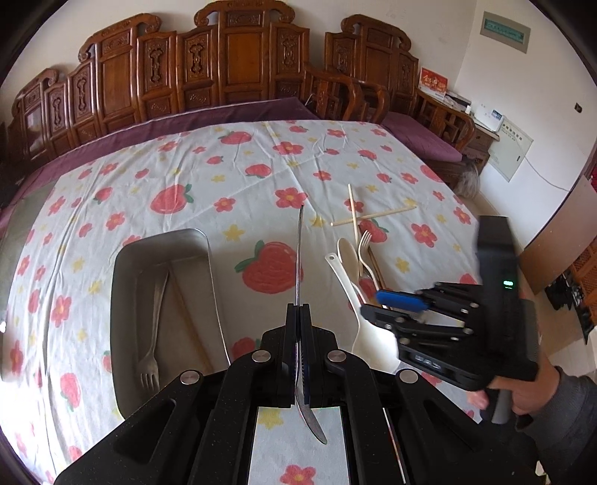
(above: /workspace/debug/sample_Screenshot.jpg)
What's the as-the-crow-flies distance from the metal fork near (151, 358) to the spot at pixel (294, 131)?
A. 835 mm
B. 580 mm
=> B
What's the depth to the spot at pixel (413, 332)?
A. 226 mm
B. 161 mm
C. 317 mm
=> B
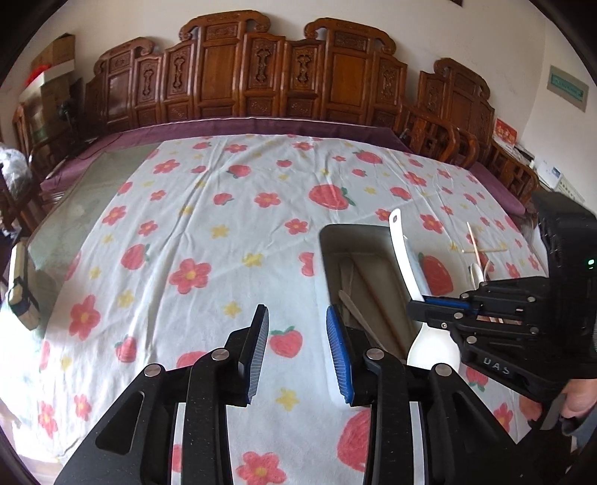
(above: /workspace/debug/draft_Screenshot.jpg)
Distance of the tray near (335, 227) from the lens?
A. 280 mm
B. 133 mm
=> A
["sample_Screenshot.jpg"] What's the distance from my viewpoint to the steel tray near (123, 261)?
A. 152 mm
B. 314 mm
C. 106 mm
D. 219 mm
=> D
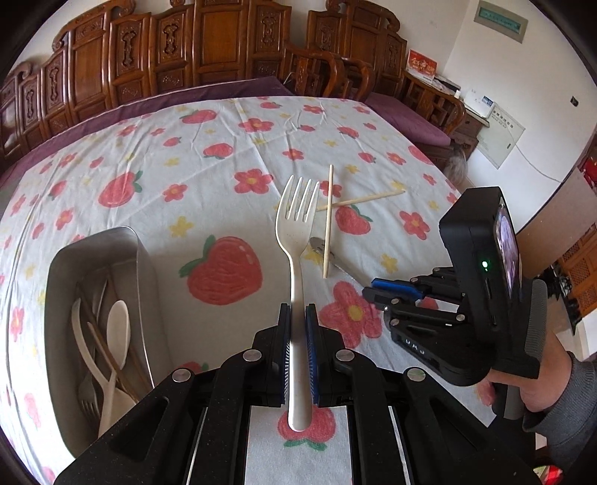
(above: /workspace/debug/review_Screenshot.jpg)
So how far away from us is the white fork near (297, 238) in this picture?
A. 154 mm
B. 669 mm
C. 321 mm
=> A
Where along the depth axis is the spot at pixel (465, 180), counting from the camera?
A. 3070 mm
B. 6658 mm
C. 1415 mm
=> C
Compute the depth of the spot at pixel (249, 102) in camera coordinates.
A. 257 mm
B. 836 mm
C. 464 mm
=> C
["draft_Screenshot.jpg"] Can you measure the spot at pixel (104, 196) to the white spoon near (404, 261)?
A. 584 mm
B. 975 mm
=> A
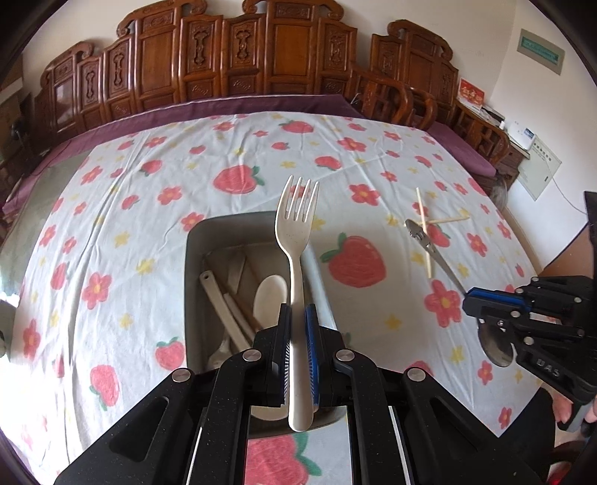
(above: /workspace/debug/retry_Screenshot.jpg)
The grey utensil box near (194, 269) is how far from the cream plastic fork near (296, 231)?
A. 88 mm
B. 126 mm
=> B
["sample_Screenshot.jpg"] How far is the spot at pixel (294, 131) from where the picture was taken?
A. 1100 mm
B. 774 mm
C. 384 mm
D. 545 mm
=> D
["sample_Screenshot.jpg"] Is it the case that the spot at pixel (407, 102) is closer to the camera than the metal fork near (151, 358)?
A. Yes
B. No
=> B
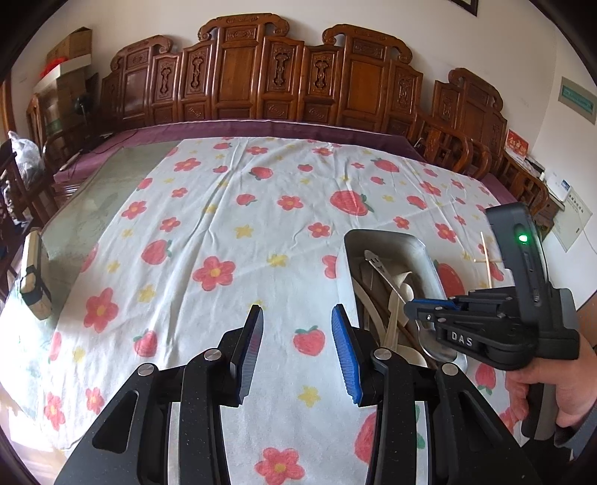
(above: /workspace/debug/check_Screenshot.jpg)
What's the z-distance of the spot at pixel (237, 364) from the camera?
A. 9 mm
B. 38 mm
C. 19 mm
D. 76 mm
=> D
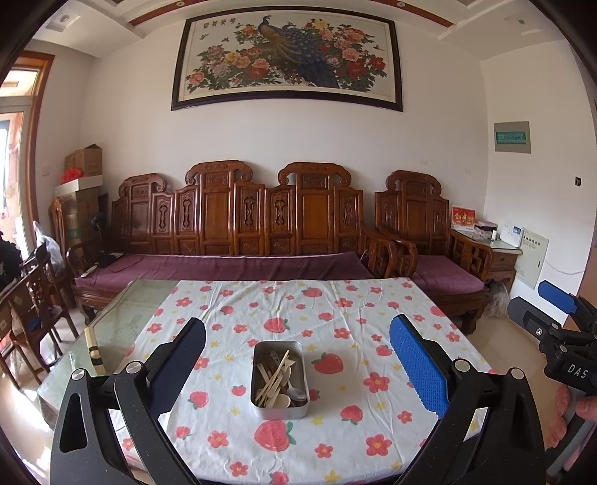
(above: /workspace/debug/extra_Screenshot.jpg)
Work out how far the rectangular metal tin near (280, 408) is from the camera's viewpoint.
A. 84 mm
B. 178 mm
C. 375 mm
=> C
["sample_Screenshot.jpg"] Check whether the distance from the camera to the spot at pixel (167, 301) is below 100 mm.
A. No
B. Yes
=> A
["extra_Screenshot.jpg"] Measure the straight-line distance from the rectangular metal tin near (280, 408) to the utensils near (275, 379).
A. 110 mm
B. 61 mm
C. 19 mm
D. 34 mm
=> A
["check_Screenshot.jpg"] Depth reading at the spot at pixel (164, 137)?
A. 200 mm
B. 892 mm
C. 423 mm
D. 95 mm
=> B
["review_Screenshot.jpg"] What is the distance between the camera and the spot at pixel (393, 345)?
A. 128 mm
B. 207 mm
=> B
